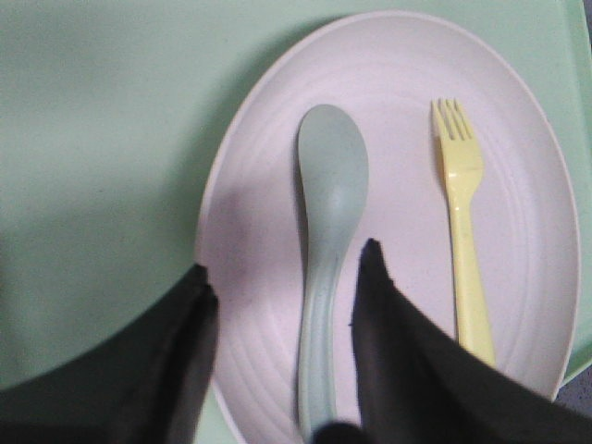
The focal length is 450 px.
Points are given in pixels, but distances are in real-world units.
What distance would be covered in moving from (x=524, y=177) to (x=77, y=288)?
24.0 centimetres

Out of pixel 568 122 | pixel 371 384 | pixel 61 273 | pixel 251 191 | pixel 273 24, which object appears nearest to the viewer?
pixel 371 384

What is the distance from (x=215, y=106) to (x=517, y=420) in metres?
0.156

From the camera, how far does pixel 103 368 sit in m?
0.074

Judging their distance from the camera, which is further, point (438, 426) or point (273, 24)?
point (273, 24)

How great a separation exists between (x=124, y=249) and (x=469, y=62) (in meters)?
0.189

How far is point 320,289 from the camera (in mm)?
197

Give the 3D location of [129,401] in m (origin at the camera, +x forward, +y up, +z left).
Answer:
(0.066, -0.029, 0.024)

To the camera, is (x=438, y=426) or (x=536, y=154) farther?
(x=536, y=154)

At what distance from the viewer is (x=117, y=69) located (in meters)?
0.169

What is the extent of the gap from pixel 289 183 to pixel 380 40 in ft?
0.257

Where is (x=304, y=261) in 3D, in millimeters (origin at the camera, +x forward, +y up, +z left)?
(198, -26, -3)

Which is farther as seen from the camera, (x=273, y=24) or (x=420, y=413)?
(x=273, y=24)

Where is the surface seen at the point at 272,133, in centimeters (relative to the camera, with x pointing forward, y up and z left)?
(18.5, 2.8, 1.0)

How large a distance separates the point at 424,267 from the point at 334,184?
7.8cm

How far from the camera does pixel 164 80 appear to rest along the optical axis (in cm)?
17.7

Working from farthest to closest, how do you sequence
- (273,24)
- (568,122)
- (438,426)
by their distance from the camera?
(568,122) > (273,24) > (438,426)

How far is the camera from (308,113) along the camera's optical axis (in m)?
0.199

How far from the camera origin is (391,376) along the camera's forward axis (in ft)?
0.309

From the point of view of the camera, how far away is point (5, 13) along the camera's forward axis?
0.152 meters

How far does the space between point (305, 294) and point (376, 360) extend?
95 mm

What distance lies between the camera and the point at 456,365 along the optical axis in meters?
0.078

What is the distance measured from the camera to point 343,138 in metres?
0.201
